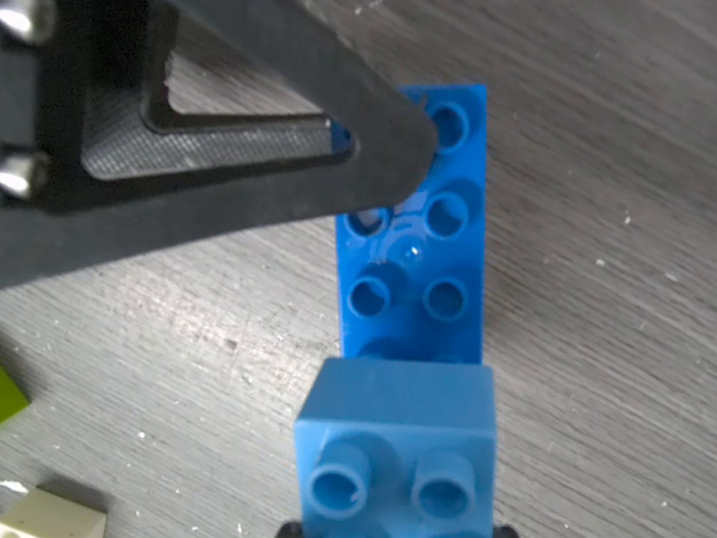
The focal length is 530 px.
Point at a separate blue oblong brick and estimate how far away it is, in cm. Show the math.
Pixel: (414, 246)
Edges: (337, 221), (484, 224)
Apparent size = sqrt((484 - 337)^2 + (224 - 221)^2) = 147 px
True size ≈ 2.8 cm
Distance from the camera = focal length * true size / apparent size = 530 * 2.8 / 147 = 10.1 cm
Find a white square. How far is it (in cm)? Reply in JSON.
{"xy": [48, 533], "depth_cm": 19.2}
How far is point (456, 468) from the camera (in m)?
0.076
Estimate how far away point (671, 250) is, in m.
0.159
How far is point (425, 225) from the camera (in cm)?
9.9
